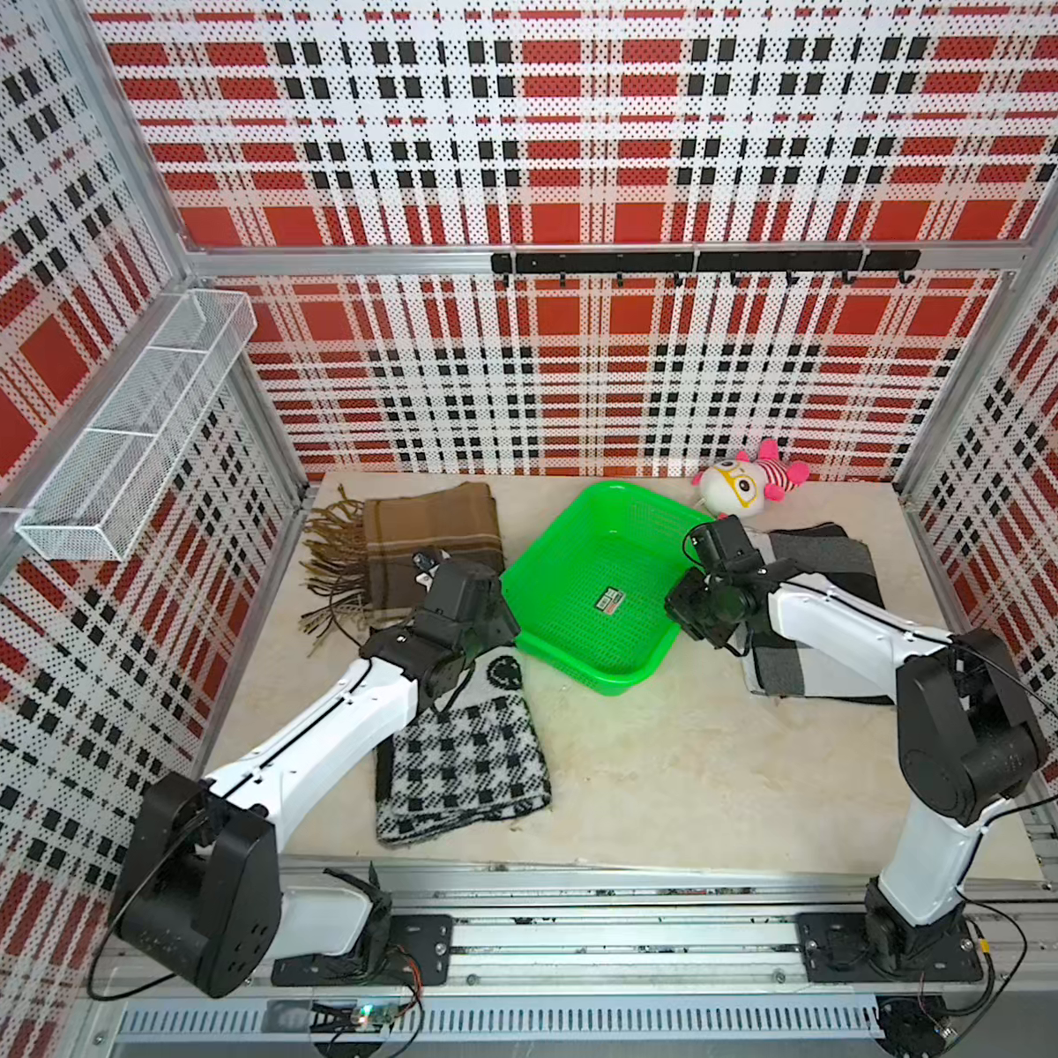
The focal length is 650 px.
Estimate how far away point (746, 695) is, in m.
0.96
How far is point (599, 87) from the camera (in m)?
0.77
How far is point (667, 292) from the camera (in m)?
0.98
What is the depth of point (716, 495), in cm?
114.6
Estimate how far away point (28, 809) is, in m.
0.67
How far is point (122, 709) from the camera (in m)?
0.80
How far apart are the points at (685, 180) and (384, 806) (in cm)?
90.8
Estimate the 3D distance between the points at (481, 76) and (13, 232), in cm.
52.6
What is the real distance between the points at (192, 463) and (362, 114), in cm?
53.9
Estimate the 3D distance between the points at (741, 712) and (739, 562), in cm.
30.0
